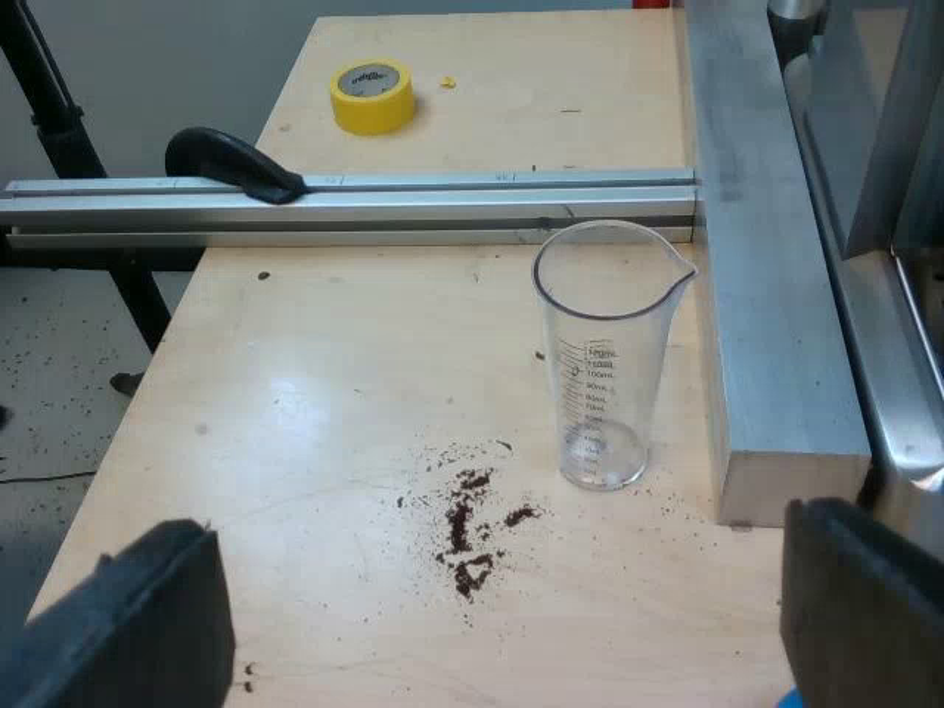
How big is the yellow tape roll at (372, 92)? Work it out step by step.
True span ≈ 5.2 cm
Opposite edges: (333, 103), (412, 92)
Apparent span = √((412 - 333)² + (103 - 92)²) = 80 px
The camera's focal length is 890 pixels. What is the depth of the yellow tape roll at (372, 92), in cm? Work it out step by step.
Depth = focal length × true span / apparent span = 890 × 5.2 / 80 = 57.9 cm
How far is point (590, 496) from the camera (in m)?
0.387
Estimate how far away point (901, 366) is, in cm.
35.4
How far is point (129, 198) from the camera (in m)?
0.532
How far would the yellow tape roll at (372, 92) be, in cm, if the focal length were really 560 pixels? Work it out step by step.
Depth = focal length × true span / apparent span = 560 × 5.2 / 80 = 36.4 cm
